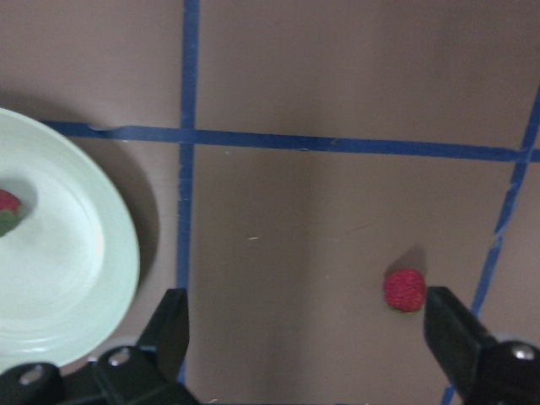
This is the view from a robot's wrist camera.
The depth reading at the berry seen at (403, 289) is twenty-nine centimetres.
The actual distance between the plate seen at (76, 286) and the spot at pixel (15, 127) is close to twelve centimetres.
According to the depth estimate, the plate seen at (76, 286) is twenty-nine centimetres from the camera.
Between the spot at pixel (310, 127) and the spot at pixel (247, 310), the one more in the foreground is the spot at pixel (310, 127).
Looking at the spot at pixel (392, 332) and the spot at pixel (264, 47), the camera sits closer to the spot at pixel (264, 47).
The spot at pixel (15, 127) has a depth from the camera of twenty-four centimetres.
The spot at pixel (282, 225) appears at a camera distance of twenty-nine centimetres.
